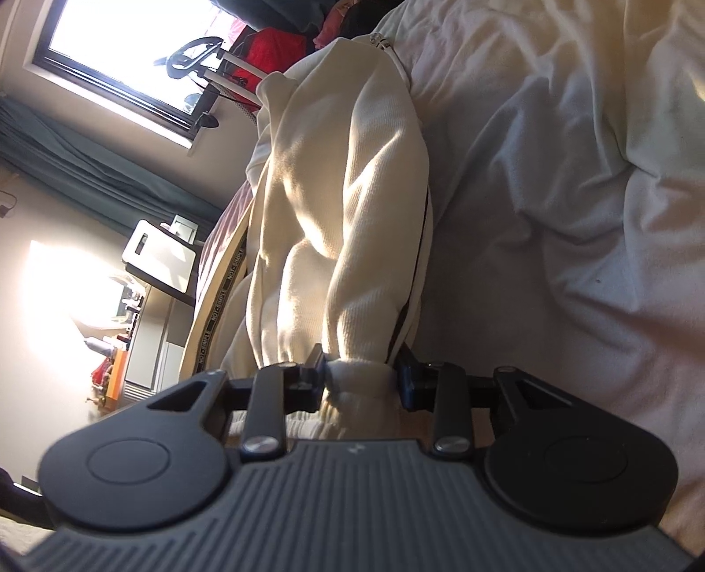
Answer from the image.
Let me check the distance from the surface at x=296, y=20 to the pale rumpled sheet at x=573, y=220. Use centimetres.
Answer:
About 137.2 centimeters, straight-line.
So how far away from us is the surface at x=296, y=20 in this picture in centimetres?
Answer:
Estimated at 100.5 centimeters.
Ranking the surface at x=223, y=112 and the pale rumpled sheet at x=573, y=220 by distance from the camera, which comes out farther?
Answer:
The surface at x=223, y=112 is further away.
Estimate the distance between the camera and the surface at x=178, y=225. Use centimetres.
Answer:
172.7 centimeters or so.
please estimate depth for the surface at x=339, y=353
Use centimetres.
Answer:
Somewhere near 12.3 centimeters.
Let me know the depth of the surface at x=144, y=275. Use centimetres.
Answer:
I'd estimate 122.3 centimeters.
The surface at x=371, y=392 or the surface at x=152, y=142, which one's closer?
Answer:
The nearer one is the surface at x=371, y=392.
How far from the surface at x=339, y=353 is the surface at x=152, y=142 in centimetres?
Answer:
It's about 193.7 centimeters.
